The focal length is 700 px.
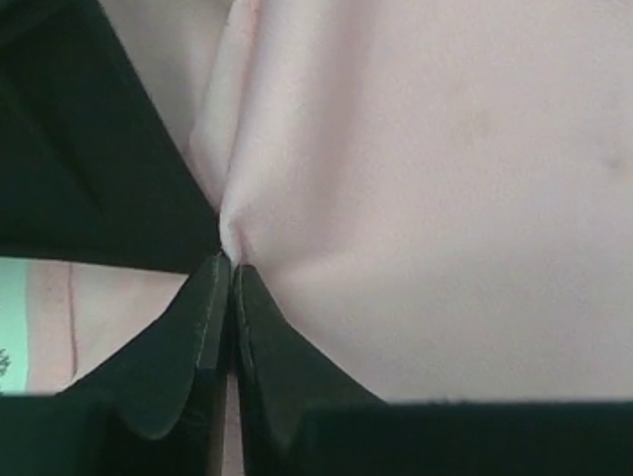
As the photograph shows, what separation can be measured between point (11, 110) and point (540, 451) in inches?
4.94

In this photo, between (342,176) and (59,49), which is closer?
(59,49)

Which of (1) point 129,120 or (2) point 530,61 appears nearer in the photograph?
(1) point 129,120

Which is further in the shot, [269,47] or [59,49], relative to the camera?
[269,47]

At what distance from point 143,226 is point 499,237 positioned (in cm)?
8.5

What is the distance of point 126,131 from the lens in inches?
5.87

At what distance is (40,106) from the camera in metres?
0.137

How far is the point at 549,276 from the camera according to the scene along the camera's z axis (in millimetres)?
175

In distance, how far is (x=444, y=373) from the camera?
17.5 centimetres

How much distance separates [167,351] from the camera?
9.3 centimetres

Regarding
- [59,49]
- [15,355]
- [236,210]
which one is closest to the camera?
[59,49]

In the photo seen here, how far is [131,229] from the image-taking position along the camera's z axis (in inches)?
6.21

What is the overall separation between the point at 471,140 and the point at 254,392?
11.2cm

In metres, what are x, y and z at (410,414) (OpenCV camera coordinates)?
(0.004, 0.008, 0.035)

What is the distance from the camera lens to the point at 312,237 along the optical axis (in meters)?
0.170

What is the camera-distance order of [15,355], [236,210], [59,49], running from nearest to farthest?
1. [59,49]
2. [236,210]
3. [15,355]

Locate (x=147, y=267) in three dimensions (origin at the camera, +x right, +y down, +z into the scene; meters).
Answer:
(-0.040, 0.007, 0.164)

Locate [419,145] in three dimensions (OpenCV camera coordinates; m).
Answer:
(0.025, -0.023, 0.175)

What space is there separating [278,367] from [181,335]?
0.057ft

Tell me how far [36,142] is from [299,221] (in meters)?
0.062

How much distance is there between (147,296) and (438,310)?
0.076 metres

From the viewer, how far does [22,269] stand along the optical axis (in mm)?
188

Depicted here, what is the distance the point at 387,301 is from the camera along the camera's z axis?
17.3cm
